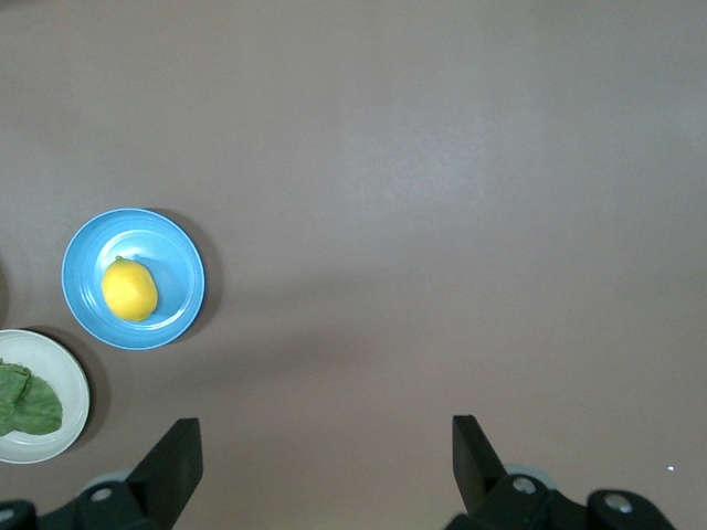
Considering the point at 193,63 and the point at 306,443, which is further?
the point at 306,443

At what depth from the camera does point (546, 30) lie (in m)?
0.573

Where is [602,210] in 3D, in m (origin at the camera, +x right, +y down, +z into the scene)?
(0.348, -0.080, 0.599)

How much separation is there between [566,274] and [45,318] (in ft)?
2.480

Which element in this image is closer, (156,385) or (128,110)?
(128,110)

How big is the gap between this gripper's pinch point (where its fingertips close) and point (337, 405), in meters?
0.489

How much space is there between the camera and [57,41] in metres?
0.577

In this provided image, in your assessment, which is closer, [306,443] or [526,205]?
[526,205]

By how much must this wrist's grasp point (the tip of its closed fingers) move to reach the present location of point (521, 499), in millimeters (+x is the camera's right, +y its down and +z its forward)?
(49, -5, -65)

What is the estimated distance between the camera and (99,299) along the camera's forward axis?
0.604 metres

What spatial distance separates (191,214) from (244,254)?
0.305 ft

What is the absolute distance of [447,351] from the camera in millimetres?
621

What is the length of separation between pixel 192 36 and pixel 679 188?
2.320 feet

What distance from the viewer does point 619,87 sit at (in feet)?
1.905

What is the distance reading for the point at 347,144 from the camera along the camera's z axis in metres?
0.590

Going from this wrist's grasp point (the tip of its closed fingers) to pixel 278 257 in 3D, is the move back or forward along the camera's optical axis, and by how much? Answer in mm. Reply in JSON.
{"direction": "forward", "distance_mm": 443}

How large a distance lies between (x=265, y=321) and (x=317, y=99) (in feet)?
1.048

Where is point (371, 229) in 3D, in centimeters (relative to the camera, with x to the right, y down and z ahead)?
(2.2, -5.3, 60.2)

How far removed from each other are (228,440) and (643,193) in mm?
699

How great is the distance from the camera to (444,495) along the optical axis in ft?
2.120

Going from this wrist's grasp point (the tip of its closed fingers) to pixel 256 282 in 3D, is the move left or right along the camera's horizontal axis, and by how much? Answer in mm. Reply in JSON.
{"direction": "left", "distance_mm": 131}

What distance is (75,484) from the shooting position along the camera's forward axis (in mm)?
645

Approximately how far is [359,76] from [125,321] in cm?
47.6

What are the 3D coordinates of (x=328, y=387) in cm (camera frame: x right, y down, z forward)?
(-4.0, 17.7, 62.7)

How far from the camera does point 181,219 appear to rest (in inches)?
23.70
